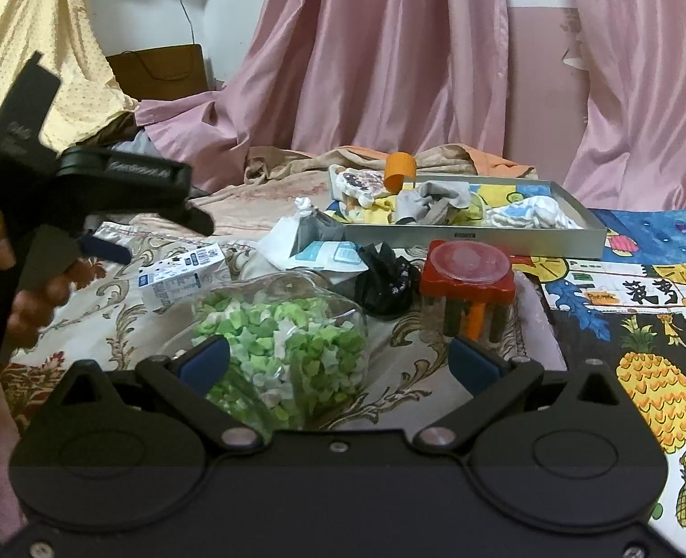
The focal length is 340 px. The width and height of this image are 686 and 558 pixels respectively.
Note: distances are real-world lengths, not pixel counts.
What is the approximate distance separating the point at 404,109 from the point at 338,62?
180 millimetres

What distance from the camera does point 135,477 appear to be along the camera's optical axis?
4.4cm

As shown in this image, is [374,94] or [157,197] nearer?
[157,197]

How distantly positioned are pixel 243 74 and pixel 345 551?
0.80 m

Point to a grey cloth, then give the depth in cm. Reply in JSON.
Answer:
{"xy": [433, 200], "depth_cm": 38.0}

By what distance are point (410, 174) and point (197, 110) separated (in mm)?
543

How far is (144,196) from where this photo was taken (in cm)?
17.7

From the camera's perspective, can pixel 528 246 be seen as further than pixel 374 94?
No

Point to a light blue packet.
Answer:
[329,254]

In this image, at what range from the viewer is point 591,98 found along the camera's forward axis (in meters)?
0.45

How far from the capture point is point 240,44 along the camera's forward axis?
1.12 metres

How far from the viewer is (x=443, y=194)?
1.287ft

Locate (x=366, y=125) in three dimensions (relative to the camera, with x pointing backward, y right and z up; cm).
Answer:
(-72.2, 5.1, 35.0)

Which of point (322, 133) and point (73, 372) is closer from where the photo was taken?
point (73, 372)

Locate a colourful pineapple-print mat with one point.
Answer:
[635,347]

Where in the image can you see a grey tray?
(478,237)

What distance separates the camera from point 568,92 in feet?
1.78

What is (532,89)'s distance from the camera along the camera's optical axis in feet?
1.91

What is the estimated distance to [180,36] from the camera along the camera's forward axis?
1232 mm

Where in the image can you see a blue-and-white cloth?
[532,214]

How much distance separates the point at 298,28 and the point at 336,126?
25.1cm

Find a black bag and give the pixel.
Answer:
[385,280]

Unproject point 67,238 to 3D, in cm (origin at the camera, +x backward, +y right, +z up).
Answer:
(-16.1, -17.1, 2.6)
